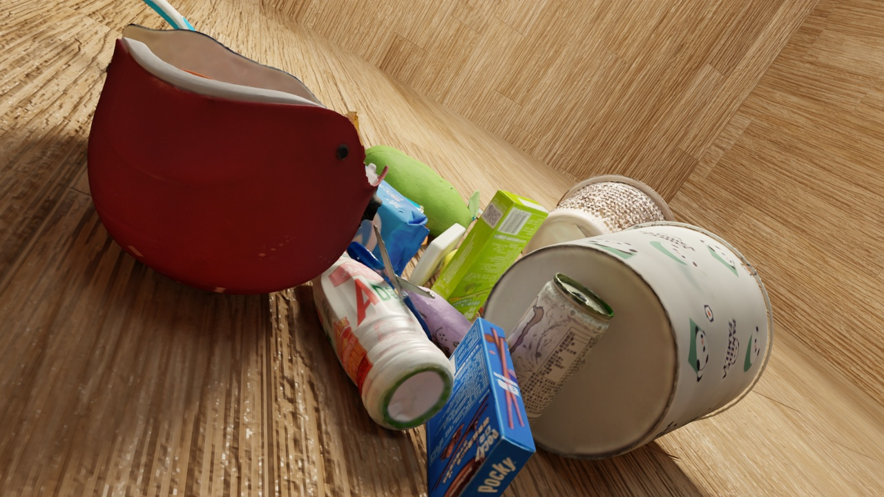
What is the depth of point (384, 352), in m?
0.480
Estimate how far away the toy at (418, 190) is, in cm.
89.4
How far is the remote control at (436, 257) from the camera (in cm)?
78.4
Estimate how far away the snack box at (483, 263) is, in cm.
67.4
